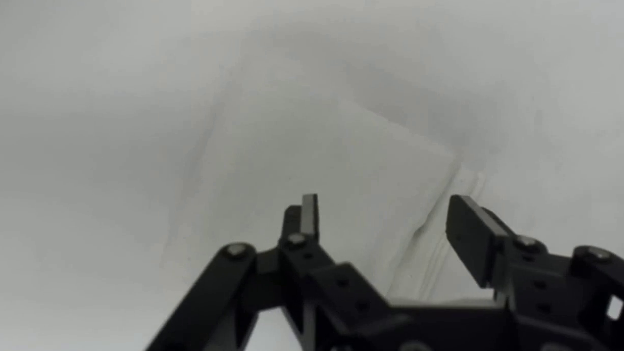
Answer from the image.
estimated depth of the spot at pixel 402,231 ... 10.3 inches.
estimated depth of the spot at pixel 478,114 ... 10.2 inches.
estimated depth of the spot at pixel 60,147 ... 9.5 inches.
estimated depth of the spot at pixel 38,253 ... 9.9 inches.
